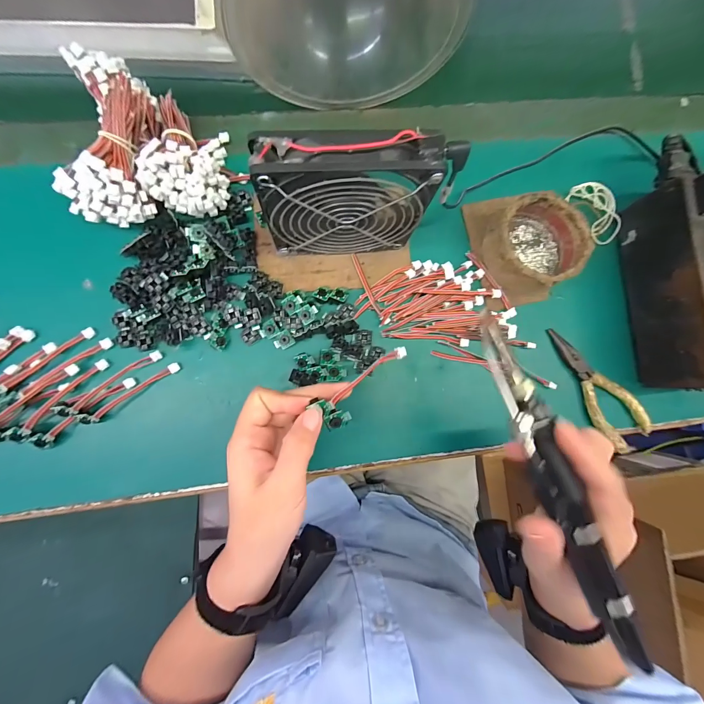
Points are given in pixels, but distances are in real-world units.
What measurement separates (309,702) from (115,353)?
29.0 cm

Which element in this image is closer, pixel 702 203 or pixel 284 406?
pixel 284 406

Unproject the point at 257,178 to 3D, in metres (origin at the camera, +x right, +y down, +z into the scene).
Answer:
(-0.055, -0.101, 0.190)

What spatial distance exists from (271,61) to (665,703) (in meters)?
0.593

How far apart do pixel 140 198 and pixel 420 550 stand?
0.472 meters

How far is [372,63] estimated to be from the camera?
0.288 meters

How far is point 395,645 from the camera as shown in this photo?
0.745 feet

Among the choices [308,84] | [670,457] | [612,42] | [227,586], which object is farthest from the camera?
[670,457]

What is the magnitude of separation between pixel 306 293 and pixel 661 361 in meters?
0.333

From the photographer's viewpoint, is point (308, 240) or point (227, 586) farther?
point (308, 240)

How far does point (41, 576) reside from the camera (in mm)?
503

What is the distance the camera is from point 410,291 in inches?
12.00

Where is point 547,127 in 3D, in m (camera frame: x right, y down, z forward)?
(0.215, -0.247, 0.357)

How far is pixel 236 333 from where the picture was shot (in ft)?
0.953

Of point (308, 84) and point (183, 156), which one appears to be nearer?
point (183, 156)

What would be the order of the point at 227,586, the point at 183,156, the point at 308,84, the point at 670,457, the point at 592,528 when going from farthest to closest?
the point at 670,457 > the point at 308,84 > the point at 183,156 > the point at 227,586 > the point at 592,528

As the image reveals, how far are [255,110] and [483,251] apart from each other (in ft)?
0.881

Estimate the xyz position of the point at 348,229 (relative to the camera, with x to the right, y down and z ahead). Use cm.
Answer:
(-0.3, -9.7, 25.8)

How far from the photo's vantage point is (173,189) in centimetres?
26.7

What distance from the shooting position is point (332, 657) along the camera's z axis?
216 mm

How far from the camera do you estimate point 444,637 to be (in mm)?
241

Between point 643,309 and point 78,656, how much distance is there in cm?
90.4

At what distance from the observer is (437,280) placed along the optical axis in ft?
1.013
